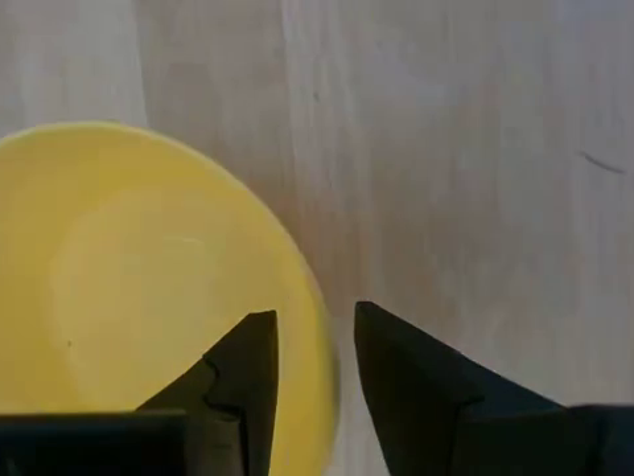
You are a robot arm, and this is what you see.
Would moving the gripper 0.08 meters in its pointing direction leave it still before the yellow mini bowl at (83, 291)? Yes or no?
No
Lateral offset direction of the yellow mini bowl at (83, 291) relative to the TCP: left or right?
Left
